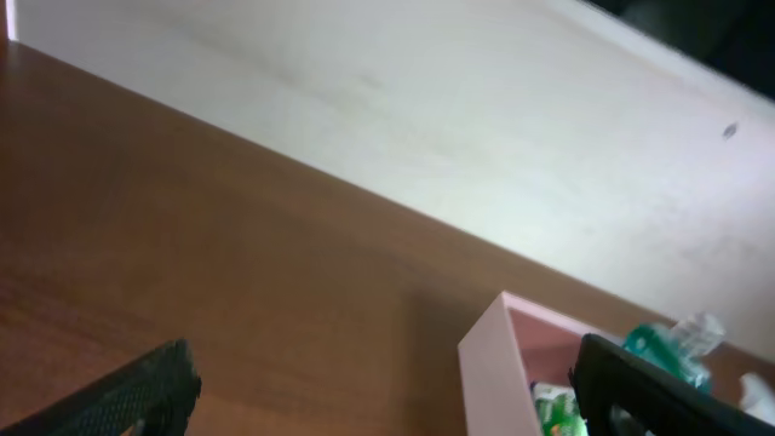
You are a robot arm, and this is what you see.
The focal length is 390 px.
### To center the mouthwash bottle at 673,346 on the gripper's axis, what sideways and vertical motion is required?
0.281 m right; 0.210 m down

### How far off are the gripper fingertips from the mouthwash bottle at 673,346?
around 0.414 m

